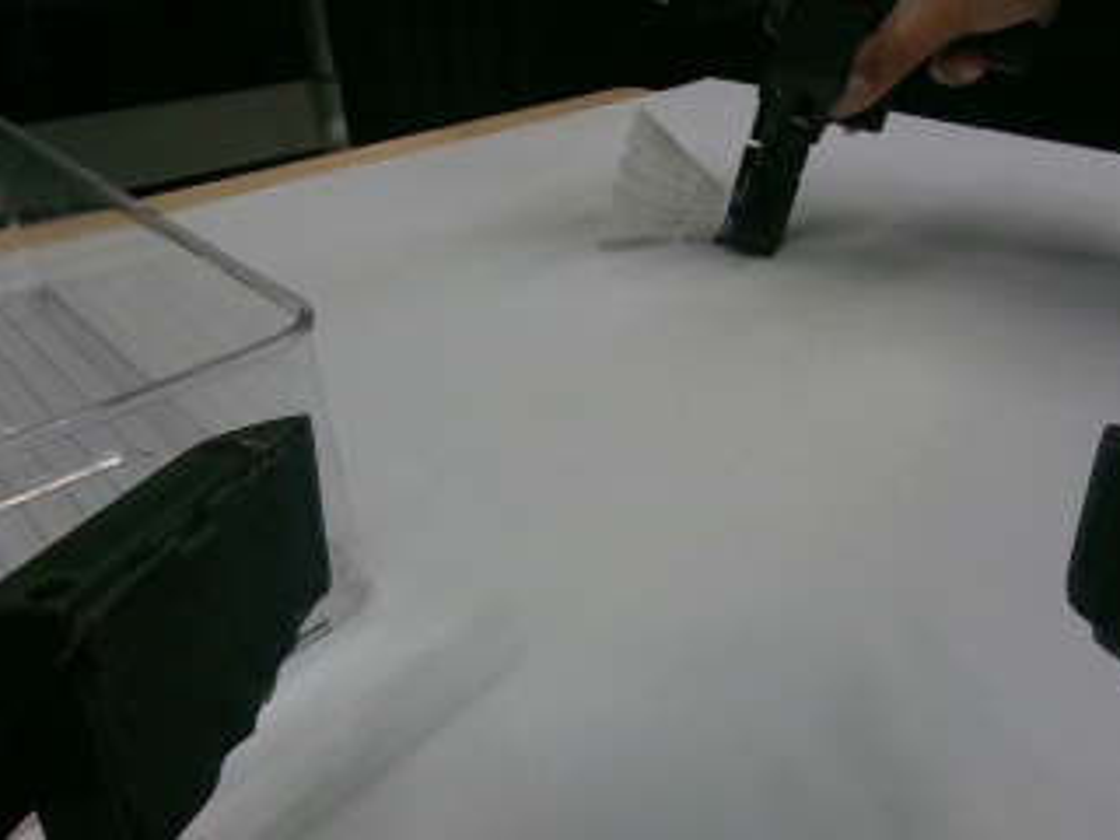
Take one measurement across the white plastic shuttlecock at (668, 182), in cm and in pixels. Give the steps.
Actual span ≈ 5.4 cm
Edges: (622, 167), (725, 202)
Span in the image = √((725 − 622)² + (202 − 167)²) = 109 px
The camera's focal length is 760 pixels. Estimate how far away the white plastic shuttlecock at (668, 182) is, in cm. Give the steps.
Depth = focal length × actual span / span in the image = 760 × 5.4 / 109 = 37.7 cm
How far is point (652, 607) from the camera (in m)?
0.192
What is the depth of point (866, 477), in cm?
23.6
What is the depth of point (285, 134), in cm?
175.1
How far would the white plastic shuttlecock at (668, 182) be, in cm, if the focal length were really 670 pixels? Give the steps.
Depth = focal length × actual span / span in the image = 670 × 5.4 / 109 = 33.2 cm
